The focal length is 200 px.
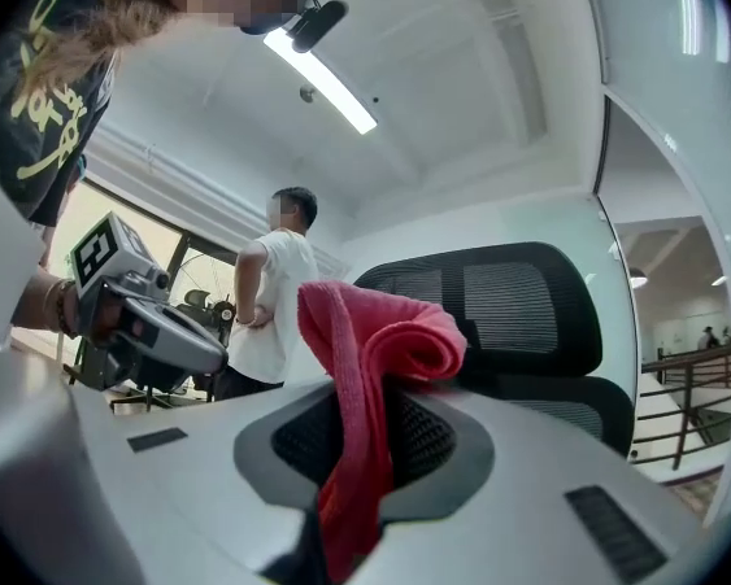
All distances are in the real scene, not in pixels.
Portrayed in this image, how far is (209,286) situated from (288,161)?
6.436 ft

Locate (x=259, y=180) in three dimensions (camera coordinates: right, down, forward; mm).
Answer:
(-1349, -1385, 2072)

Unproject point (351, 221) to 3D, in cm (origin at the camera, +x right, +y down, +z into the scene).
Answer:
(-24.5, -120.4, 316.3)

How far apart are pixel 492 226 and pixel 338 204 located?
91.76 inches

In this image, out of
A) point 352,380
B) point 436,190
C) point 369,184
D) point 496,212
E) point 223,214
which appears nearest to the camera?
point 352,380

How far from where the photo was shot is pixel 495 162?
1723 mm

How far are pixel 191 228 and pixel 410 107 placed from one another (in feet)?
9.284

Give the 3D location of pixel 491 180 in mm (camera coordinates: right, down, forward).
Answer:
(1353, -1189, 1686)

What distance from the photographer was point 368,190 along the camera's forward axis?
283.6 centimetres

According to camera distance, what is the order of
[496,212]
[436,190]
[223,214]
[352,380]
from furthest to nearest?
[436,190]
[223,214]
[496,212]
[352,380]

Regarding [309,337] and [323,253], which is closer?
[309,337]

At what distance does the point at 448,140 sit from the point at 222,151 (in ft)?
9.054

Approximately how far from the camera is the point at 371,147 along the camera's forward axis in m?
2.122

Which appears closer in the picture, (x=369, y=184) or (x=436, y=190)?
(x=436, y=190)

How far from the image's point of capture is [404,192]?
255.2cm

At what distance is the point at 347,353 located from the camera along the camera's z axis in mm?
88

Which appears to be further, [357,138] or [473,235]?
[357,138]

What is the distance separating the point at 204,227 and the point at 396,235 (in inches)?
90.52

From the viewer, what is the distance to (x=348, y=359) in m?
0.087

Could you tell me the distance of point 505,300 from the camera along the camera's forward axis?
0.734 feet

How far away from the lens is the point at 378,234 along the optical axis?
2556mm

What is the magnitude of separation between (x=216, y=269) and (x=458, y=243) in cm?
272.7

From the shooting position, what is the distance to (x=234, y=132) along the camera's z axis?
1732 mm
